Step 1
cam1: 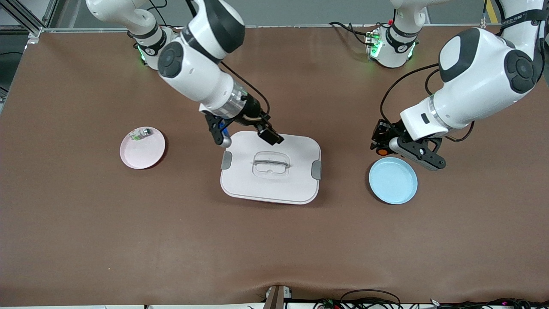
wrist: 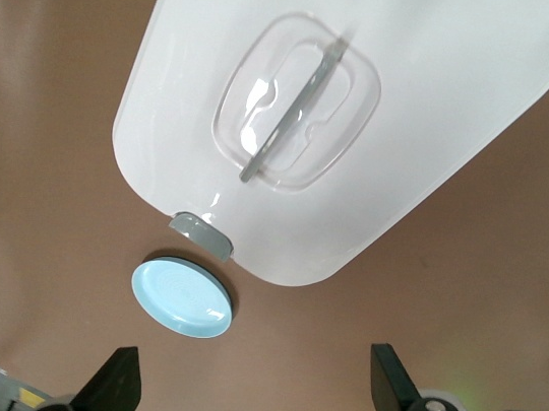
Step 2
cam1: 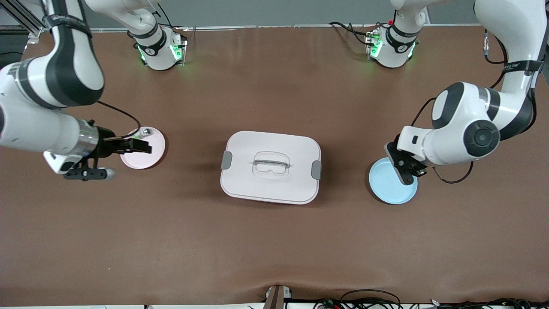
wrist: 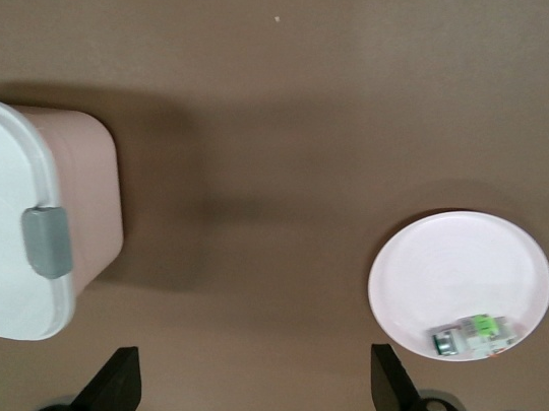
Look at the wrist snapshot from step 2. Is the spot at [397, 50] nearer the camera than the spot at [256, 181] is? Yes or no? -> Yes.
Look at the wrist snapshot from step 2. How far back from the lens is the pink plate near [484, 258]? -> 41.6 cm.
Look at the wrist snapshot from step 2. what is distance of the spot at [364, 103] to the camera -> 39.9 cm.
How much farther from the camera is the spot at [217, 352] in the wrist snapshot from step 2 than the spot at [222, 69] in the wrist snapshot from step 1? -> 25.8 cm.
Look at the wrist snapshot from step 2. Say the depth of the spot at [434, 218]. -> 40.9 cm.
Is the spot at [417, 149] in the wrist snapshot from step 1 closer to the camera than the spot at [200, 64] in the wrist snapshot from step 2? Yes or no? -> Yes.
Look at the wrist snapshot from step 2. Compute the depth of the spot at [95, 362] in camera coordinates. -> 60.5 cm.
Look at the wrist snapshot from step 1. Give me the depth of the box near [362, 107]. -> 27.2 cm.
